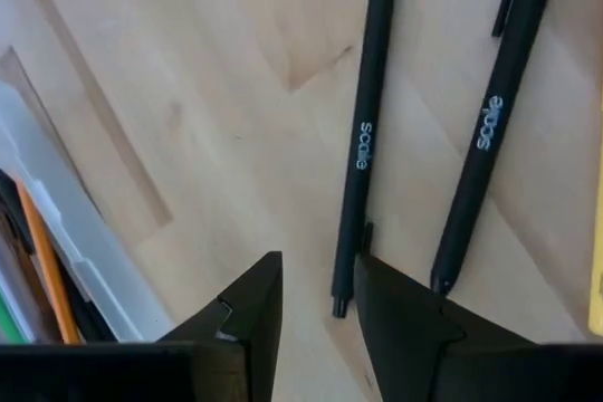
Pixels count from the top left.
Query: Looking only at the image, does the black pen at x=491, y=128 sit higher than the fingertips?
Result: yes
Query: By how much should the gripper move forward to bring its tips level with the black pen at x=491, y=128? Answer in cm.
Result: 3.4 centimetres
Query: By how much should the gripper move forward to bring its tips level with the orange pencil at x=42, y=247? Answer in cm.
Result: 8.9 centimetres
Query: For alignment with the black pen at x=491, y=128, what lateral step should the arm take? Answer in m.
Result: 0.064 metres right
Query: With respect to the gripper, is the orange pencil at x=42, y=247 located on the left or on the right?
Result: left
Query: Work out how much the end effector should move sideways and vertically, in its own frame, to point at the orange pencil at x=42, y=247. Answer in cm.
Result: 15.1 centimetres left; 3.9 centimetres down
